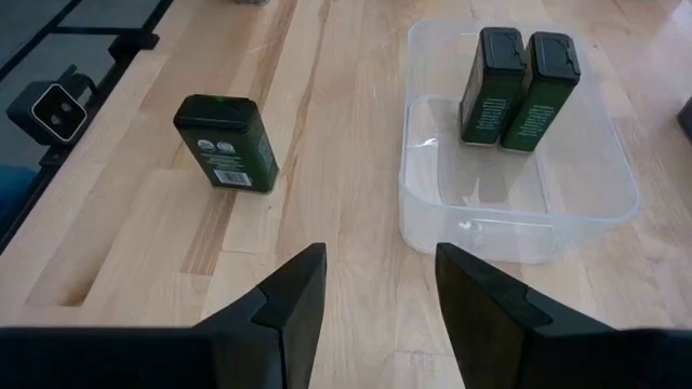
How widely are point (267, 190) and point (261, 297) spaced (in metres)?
0.24

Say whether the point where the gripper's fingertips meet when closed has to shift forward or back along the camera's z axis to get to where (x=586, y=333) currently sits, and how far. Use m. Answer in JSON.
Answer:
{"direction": "back", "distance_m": 0.057}

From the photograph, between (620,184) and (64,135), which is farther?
(64,135)

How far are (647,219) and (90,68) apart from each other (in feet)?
1.91

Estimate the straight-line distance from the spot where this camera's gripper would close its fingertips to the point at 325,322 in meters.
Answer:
0.16

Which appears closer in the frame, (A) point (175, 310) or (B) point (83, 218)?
(A) point (175, 310)

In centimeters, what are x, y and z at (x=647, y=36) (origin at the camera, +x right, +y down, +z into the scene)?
(35.2, -18.7, 40.6)

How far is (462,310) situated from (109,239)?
1.002 ft

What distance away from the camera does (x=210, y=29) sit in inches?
17.94

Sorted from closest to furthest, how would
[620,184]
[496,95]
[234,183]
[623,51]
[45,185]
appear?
[620,184]
[496,95]
[234,183]
[45,185]
[623,51]

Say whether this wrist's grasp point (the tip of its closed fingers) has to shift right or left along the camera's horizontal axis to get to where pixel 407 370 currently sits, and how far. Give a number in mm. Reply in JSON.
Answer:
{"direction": "right", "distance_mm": 28}

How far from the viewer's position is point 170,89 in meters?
0.39

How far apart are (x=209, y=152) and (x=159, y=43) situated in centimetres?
27.4

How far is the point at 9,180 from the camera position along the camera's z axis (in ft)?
1.08

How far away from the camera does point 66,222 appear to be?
0.986 ft

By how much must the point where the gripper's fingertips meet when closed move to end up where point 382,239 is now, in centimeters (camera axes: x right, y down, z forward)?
(1.7, 1.7, 17.0)

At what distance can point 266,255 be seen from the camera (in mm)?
276

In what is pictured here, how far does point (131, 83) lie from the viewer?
0.40m

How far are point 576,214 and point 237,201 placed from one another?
0.28m

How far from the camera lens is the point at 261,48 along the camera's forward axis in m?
0.43

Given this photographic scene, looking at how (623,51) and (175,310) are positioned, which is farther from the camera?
(623,51)

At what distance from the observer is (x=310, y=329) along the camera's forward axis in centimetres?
8.0

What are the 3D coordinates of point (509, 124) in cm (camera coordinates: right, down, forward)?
(13.9, -6.1, 29.8)

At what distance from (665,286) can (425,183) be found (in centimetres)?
18.7

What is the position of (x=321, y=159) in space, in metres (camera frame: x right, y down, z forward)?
(-0.024, -0.034, 0.327)

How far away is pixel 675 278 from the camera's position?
25.2 centimetres

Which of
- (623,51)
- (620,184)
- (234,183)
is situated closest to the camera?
(620,184)
